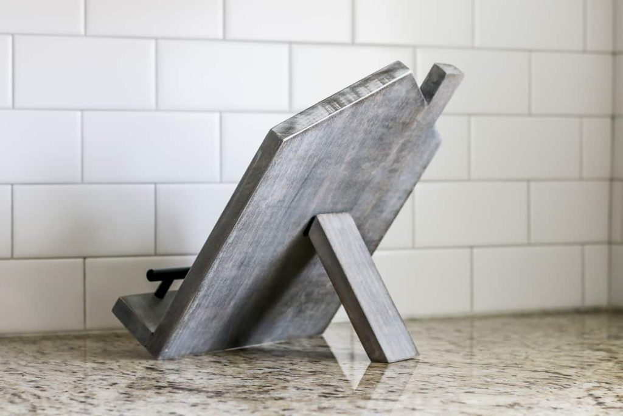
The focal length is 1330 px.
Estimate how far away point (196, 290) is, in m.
1.145
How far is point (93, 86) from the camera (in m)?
1.372
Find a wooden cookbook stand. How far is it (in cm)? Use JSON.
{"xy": [307, 226], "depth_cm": 119.6}
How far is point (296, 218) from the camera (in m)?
1.174
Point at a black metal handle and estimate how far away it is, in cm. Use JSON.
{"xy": [165, 278], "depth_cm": 123.3}
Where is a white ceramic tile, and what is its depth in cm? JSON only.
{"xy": [83, 221], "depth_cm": 137.8}
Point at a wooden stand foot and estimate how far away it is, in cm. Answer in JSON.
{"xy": [360, 287], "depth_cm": 118.5}
